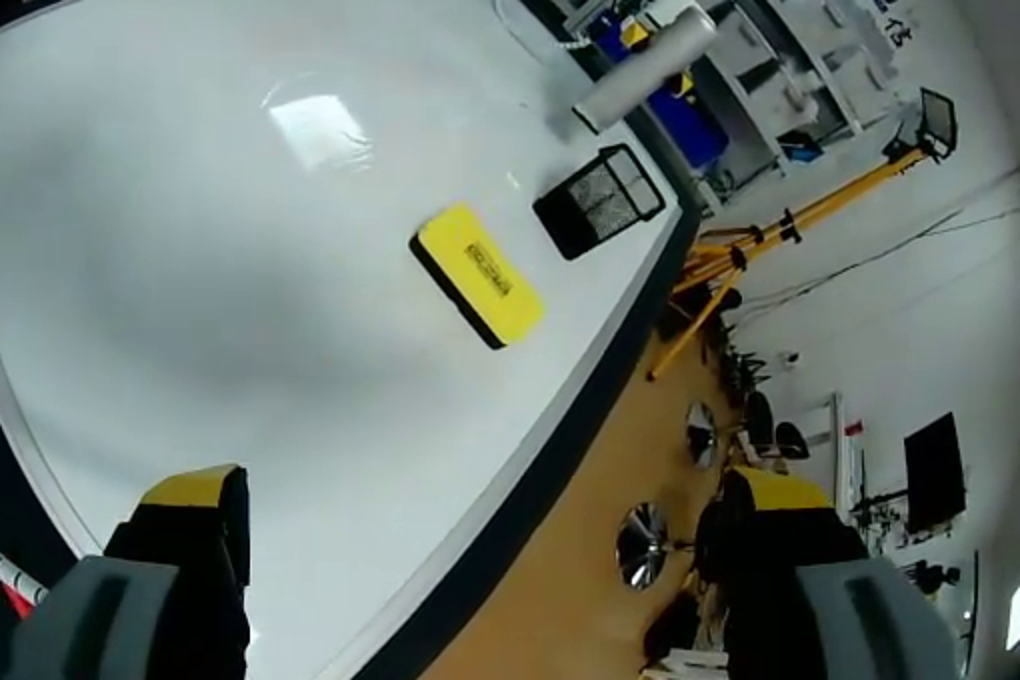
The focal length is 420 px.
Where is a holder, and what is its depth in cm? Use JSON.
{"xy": [601, 197], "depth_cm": 38.1}
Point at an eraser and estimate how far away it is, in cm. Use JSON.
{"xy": [477, 275], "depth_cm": 31.0}
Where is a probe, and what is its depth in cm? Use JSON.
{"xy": [641, 67], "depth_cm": 37.3}
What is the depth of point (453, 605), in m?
0.22
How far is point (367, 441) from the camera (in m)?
0.24
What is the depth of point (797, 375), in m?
2.31
